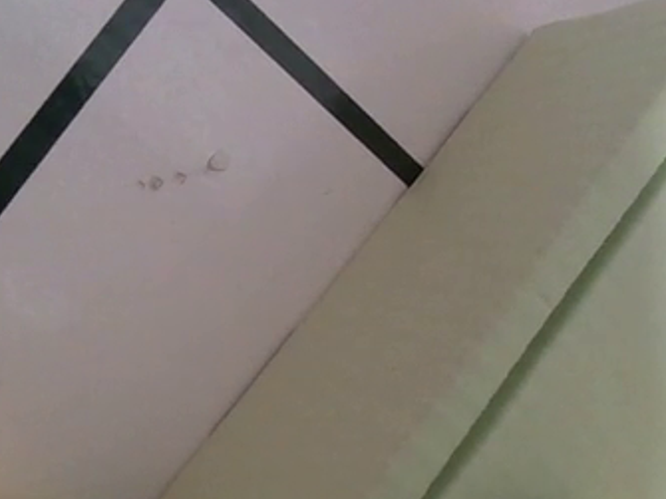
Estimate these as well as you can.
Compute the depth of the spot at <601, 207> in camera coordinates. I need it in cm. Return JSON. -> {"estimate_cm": 8.3}
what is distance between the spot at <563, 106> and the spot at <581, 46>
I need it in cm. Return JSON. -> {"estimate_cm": 1.3}
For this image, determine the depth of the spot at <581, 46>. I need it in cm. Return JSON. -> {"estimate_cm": 10.6}
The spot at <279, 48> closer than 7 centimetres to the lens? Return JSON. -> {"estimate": false}
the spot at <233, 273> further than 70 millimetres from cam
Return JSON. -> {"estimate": true}
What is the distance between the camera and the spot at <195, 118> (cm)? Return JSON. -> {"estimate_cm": 10.5}
